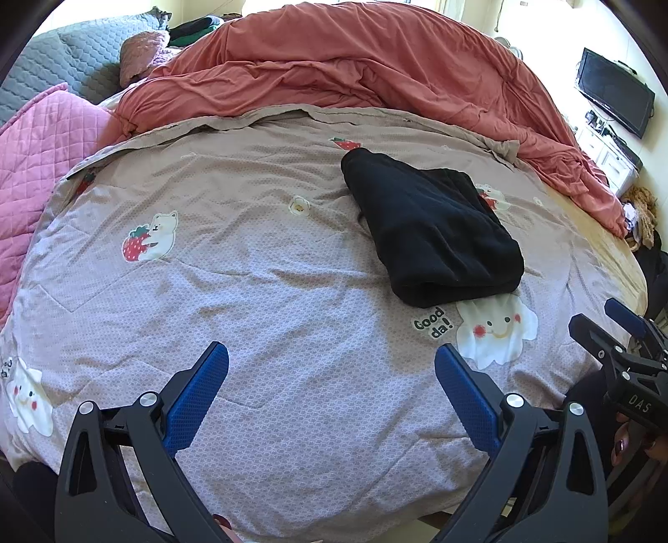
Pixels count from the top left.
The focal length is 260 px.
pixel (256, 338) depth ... 215mm.
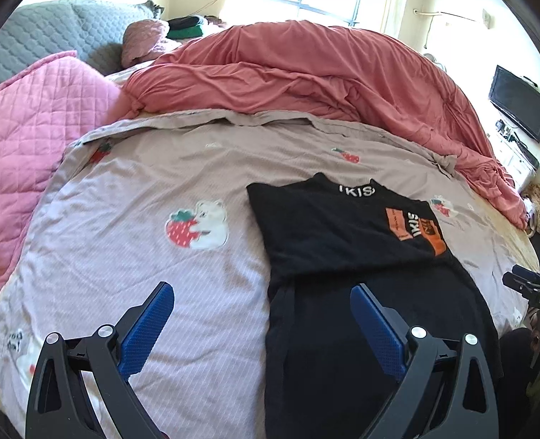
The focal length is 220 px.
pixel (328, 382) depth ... 159mm.
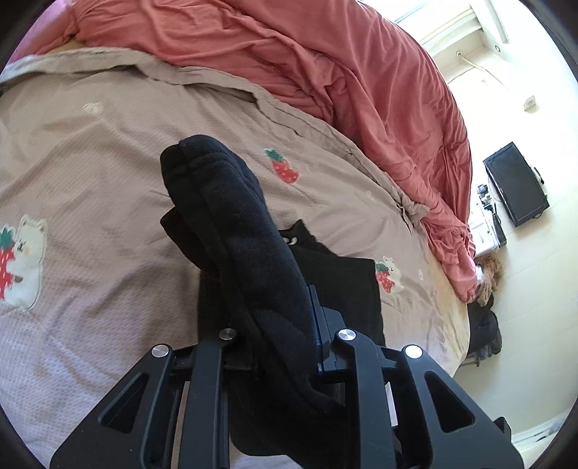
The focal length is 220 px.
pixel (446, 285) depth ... 723mm.
